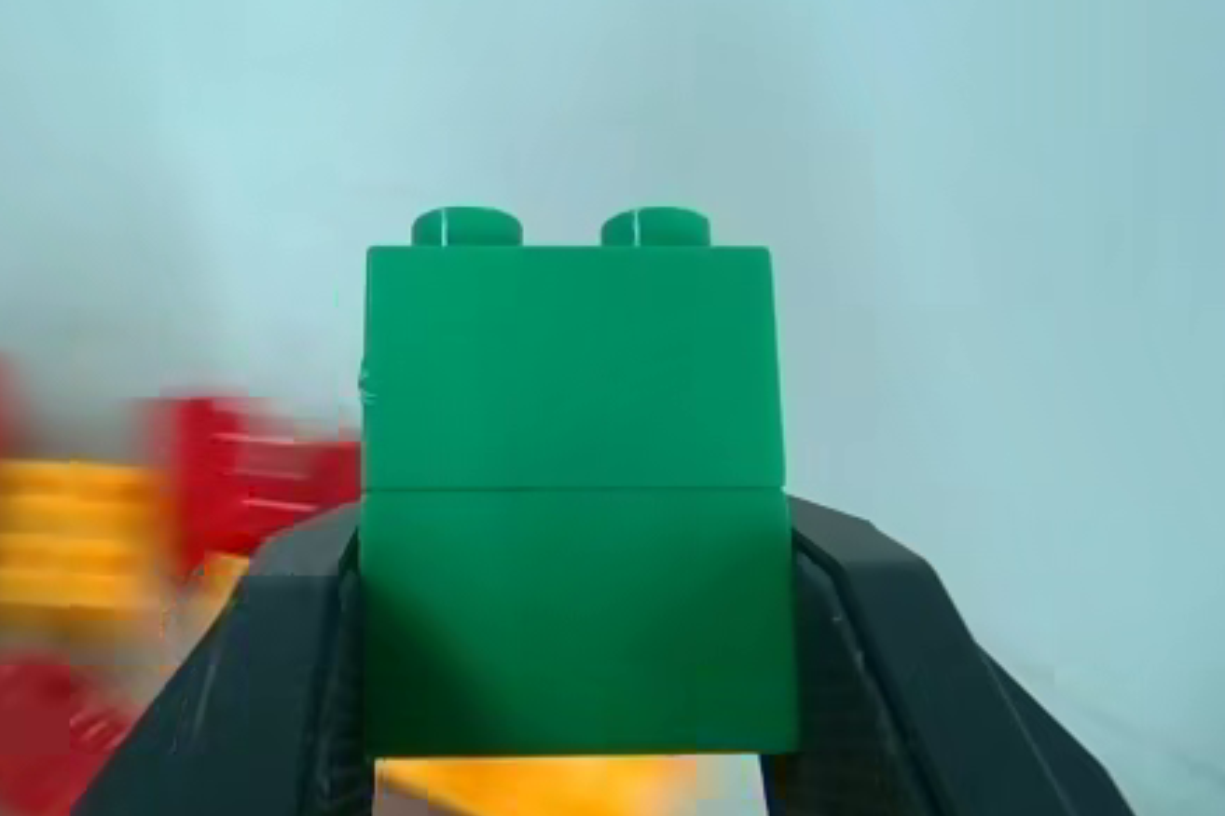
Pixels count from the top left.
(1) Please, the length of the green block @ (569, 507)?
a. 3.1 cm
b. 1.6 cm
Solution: a
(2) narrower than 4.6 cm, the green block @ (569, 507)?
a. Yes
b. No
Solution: a
